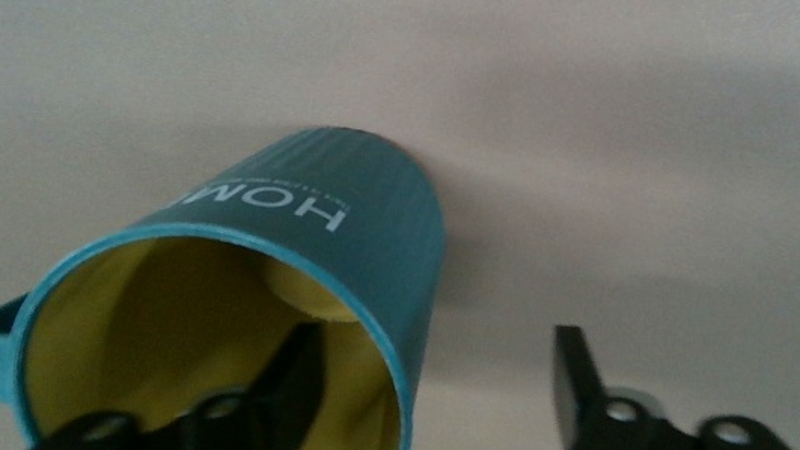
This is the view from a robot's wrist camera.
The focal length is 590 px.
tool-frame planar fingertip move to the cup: Left: 8 cm, then up: 1 cm.
